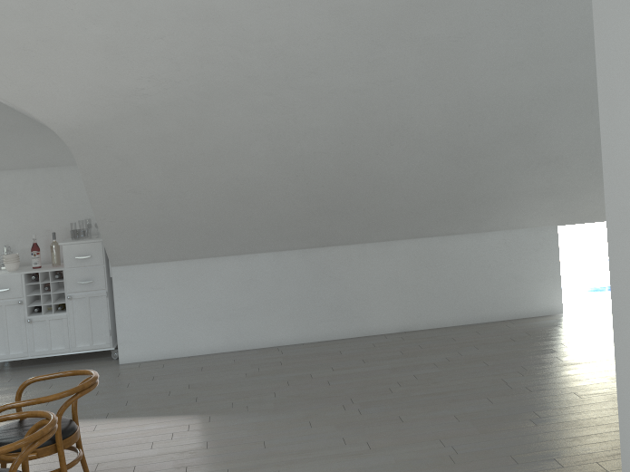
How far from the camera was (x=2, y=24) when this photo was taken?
4.96 m

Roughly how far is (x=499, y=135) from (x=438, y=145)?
518mm

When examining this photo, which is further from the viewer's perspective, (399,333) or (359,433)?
(399,333)

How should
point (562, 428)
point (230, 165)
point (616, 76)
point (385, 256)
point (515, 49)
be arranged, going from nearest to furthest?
point (616, 76)
point (562, 428)
point (515, 49)
point (230, 165)
point (385, 256)

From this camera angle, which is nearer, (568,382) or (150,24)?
(150,24)

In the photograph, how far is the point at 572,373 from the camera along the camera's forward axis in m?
6.09

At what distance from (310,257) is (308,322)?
24.8 inches

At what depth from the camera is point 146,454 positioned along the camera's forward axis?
5.26 meters

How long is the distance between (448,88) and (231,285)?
117 inches

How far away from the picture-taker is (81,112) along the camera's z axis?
18.8 ft

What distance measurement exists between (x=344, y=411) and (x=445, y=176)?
2.37 metres

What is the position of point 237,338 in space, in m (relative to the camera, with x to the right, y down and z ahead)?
(-0.73, 0.97, 7.80)

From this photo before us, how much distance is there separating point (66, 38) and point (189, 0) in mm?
827

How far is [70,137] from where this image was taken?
5.95 meters

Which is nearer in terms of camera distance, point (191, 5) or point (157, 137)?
point (191, 5)

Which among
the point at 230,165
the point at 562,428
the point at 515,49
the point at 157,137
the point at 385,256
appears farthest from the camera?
the point at 385,256

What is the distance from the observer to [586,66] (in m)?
5.95

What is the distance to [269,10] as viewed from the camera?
16.7ft

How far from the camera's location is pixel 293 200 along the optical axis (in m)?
7.04

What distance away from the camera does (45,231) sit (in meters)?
8.22

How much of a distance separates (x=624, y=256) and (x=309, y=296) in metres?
4.71

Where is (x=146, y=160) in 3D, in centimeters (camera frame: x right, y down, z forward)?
(-130, -59, 630)

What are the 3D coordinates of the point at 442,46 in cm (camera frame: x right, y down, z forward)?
(90, -134, 557)
